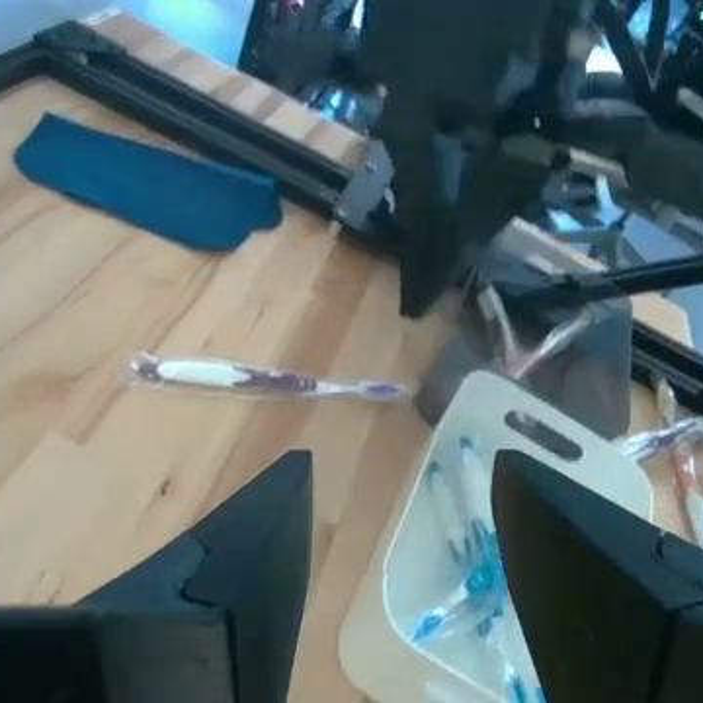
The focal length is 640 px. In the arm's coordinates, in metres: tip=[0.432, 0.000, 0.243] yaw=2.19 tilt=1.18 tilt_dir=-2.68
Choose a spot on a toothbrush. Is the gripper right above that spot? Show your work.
Toothbrush: at (192, 372)
Where the gripper would land: below the image
Error right in the image ≈ -0.036 m
Error up in the image ≈ 0.230 m
Image right, in the arm's axes = (cos(yaw), sin(yaw)) = (cos(2.19), sin(2.19)) = (-0.580, 0.814)
Image up, in the arm's axes = (-sin(yaw), cos(yaw)) = (-0.814, -0.580)
Move = error right · image right + error up · image up = -0.036 · (-0.580, 0.814) + 0.230 · (-0.814, -0.580) = (-0.166, -0.163) m
Target = tip + move = (0.432, 0.000) + (-0.166, -0.163) = (0.266, -0.163) m
Distance to move = √((-0.166)² + (-0.163)²) = 0.233 m
Lined up (within 0.02 m)? 0.233 ≥ 0.02, so no
